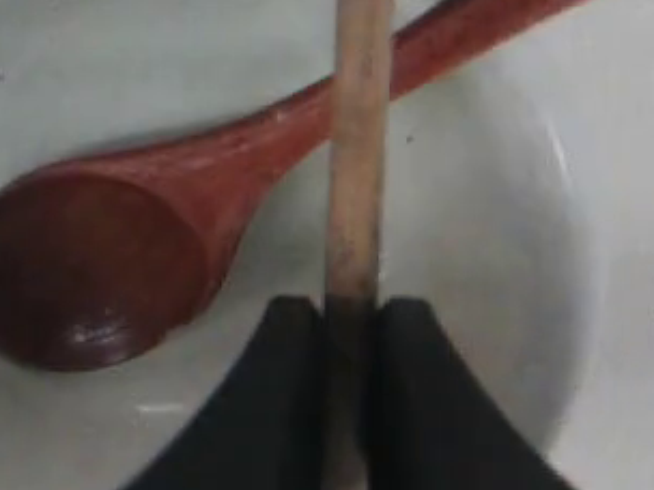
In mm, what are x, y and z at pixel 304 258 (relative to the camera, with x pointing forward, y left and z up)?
(205, 4, -3)

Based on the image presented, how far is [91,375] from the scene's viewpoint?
20.8cm

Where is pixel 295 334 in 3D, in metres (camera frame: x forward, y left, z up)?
(0.106, 0.003, -0.009)

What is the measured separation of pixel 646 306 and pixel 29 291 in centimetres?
12.1

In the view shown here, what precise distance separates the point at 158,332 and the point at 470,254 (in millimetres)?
56

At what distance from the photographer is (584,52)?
0.649 feet

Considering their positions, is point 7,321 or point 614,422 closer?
point 7,321

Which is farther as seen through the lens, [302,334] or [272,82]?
[272,82]

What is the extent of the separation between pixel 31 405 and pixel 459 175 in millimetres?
90

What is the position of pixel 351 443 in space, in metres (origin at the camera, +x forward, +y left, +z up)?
(0.105, -0.002, -0.019)

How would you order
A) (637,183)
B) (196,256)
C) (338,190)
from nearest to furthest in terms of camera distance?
(338,190) → (196,256) → (637,183)

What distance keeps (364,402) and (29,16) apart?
0.105m

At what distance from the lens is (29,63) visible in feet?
0.598

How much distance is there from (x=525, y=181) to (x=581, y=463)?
9.8cm

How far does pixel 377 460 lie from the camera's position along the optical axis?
0.304 ft

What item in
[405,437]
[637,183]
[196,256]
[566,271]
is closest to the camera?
[405,437]

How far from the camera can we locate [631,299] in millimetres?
219

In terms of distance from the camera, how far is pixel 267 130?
0.573 feet

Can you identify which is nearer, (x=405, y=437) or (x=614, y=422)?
(x=405, y=437)

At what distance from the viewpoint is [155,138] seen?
0.630ft

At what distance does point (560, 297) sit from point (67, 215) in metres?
0.081

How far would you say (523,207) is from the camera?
161 mm

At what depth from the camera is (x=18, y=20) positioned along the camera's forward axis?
0.176m
